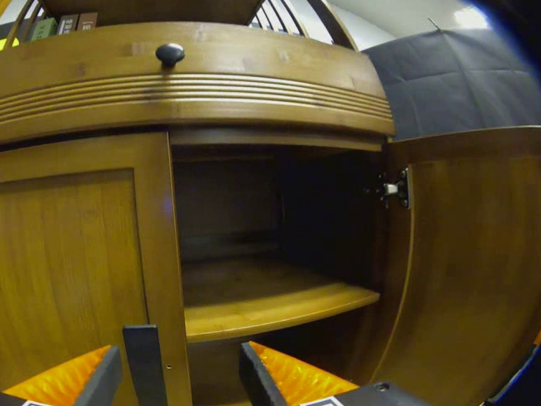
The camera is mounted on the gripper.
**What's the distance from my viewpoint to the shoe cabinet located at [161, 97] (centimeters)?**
Its depth is about 21.1 cm.

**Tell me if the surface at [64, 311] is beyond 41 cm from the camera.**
No

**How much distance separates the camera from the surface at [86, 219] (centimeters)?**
The surface at [86, 219] sits about 19.1 cm away.

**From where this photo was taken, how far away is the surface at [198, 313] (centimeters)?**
Maybe 29.0 cm.

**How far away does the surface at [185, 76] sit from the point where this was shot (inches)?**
About 8.7 in.

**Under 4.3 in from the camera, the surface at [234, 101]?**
No

